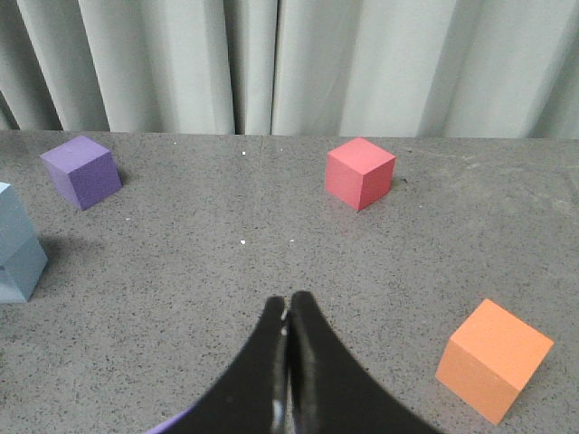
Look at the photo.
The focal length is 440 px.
Suppose the blue block @ (23, 258) is dragged straight away from the orange cube @ (493, 354). Which way does it move in the camera's view, right or left?
(1) left (2) right
1
Suppose someone exchanges the positions of the purple cube @ (81, 166) and the orange cube @ (493, 354); where would the purple cube @ (81, 166) sit relative to the orange cube @ (493, 354) in the photo, right or left?
(1) right (2) left
1
In a horizontally mirrored copy of this shot, the red cube @ (360, 167) sits on which side of the blue block @ (23, 258), right or left?
(1) right (2) left
2
Asked which side of the red cube @ (360, 167) the purple cube @ (81, 166) is on, which answer would be a lie, right or left?
(1) right (2) left
1
Moving your eyes upward from the bottom of the picture, which do you hit first: the blue block @ (23, 258) or the red cube @ (360, 167)?
(1) the blue block (2) the red cube
1
